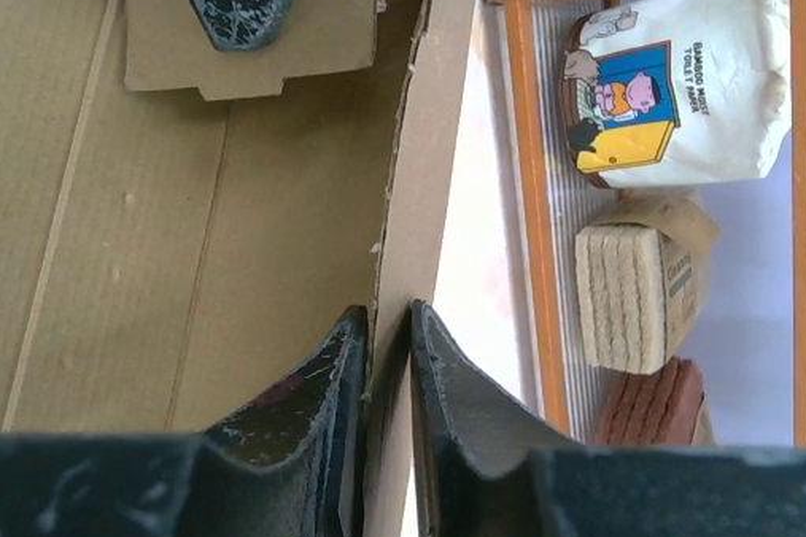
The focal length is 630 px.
end effector lateral offset to the cardboard located at (124,259) (m)	left 0.082
the cardboard located at (124,259) offset from fingertips along pointing direction (m)	0.035
